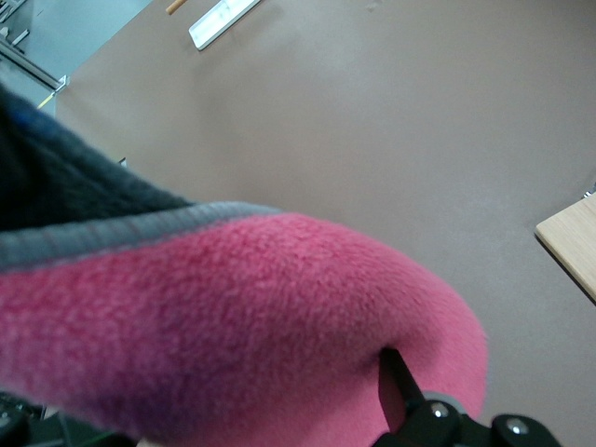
- How far is the spot at x=383, y=361 from the cloth @ x=233, y=317? Tell me briefly.
- Straight-line distance, the spot at x=383, y=361 to the cloth @ x=233, y=317: 66 millimeters.
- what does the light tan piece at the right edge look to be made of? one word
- Wood
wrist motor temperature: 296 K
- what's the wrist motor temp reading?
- The wrist motor temperature reads 296 K.
- How far off is the spot at x=52, y=257 from whoever took this picture? Use a full sentence.
- From the viewpoint of this photo, the spot at x=52, y=257 is 90 millimeters away.
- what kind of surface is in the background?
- Plain smooth grey-brown surface
- quick check: the spot at x=172, y=89 or the cloth @ x=233, y=317 closer to cam? Use a full sentence.
- In the comparison between the spot at x=172, y=89 and the cloth @ x=233, y=317, the closer to the camera is the cloth @ x=233, y=317.
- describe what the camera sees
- A black gripper is holding a fuzzy pink fabric item with a grey edge and dark lining above a plain grey-brown surface, with a light wood-coloured piece at the right edge.
